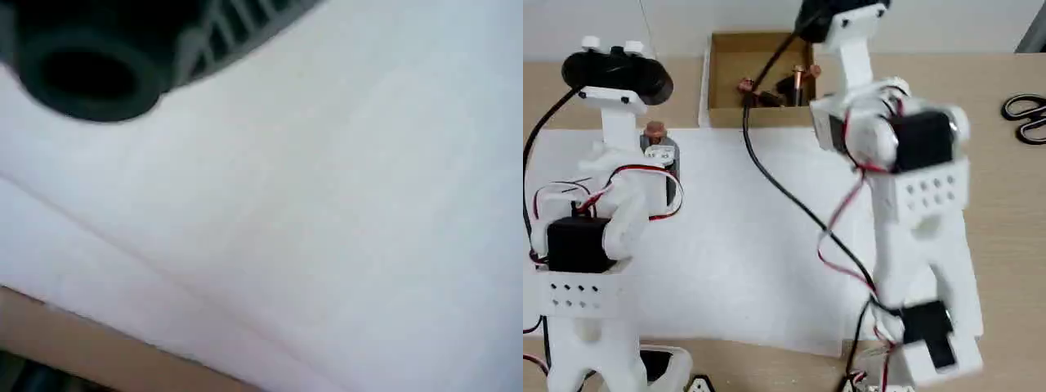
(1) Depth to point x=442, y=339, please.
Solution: Approx. 325 mm
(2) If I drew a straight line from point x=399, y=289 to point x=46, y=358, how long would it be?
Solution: Approx. 308 mm
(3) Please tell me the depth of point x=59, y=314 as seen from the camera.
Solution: Approx. 315 mm
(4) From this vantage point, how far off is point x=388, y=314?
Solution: Approx. 330 mm
